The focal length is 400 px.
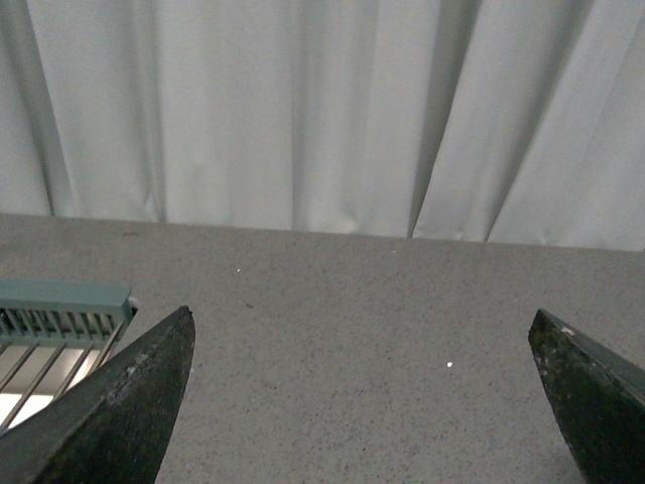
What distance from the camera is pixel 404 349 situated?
46.0 cm

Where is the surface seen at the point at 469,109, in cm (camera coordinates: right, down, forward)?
(19.3, -18.2, 52.6)

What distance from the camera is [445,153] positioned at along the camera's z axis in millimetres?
560

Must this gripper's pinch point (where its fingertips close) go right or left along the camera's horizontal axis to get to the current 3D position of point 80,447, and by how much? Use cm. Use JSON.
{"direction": "left", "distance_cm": 4.6}

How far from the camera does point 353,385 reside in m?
0.414

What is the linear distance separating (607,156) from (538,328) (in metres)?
0.618

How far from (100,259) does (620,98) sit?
0.742 meters

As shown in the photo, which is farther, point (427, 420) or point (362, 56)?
point (362, 56)

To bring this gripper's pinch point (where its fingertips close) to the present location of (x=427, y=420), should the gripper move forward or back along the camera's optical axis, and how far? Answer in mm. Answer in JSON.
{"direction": "forward", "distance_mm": 286}

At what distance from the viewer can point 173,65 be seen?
20.08 inches

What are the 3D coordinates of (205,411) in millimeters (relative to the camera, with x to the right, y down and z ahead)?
(-110, 154, 378)

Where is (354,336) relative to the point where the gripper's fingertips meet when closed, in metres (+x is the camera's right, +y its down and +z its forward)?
(0.027, 0.085, 0.369)

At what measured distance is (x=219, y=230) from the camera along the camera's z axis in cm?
63.8

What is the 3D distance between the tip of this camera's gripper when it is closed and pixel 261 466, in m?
0.298

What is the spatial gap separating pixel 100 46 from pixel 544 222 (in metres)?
0.680

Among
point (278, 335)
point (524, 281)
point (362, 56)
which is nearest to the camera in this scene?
point (278, 335)

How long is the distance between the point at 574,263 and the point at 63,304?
0.723 meters

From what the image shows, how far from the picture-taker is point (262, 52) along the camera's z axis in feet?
1.630

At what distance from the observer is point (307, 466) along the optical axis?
0.344 m

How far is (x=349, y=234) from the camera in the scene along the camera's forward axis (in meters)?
0.651

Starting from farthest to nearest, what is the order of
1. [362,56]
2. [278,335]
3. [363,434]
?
[362,56] → [278,335] → [363,434]

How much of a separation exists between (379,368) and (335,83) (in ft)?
1.174

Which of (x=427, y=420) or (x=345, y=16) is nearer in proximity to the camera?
(x=427, y=420)

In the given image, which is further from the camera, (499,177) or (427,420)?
(499,177)

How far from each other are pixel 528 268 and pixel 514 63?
29.5cm

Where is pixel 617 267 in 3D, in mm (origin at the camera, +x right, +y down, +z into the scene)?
(467, 31, 630)

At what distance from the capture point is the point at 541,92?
0.532m
